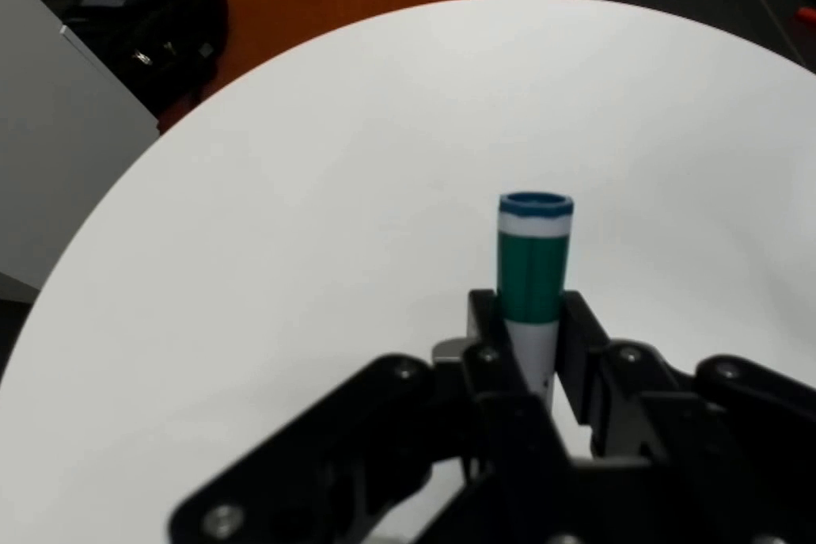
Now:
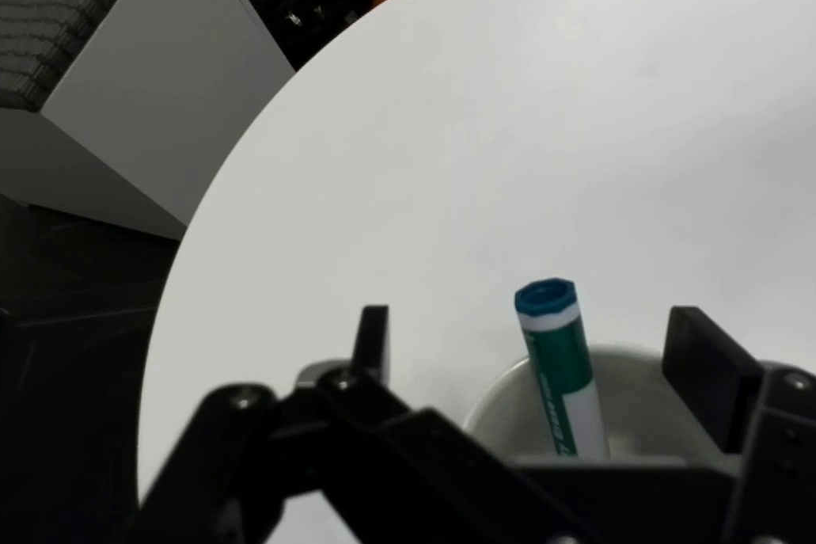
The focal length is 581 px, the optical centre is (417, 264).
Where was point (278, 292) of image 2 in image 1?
[100, 434]
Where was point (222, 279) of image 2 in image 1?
[40, 423]
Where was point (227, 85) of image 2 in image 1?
[72, 139]
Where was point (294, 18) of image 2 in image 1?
[143, 57]
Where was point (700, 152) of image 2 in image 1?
[478, 265]
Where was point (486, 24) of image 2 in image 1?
[291, 136]
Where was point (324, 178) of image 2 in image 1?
[141, 306]
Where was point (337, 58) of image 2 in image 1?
[149, 173]
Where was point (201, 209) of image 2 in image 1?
[15, 346]
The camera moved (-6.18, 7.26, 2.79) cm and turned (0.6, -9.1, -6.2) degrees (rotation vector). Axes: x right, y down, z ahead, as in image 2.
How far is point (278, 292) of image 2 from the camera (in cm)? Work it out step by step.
Match in image 1: (100, 434)
Lens distortion: small
Without the rotation = (100, 434) rotated by (-0.6, 9.1, 6.2) degrees = (195, 400)
Shift in y = 400 - 292 = 108 px
Pixels from centre = 400 - 264 = 136 px
Depth = (focal length * move down - pixels from centre * move ahead) / shift = (581 * 7.26 - 136 * 2.79) / 108 = (4218.06 - 379.44) / 108 = 3838.62 / 108 = 35.5 cm
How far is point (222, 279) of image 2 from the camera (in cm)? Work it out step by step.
Match in image 1: (40, 423)
Lens distortion: small
Without the rotation = (40, 423) rotated by (-0.6, 9.1, 6.2) degrees = (145, 382)
Shift in y = 382 - 279 = 103 px
Pixels from centre = 382 - 264 = 118 px
Depth = (focal length * move down - pixels from centre * move ahead) / shift = (581 * 7.26 - 118 * 2.79) / 103 = (4218.06 - 329.22) / 103 = 3888.84 / 103 = 37.8 cm
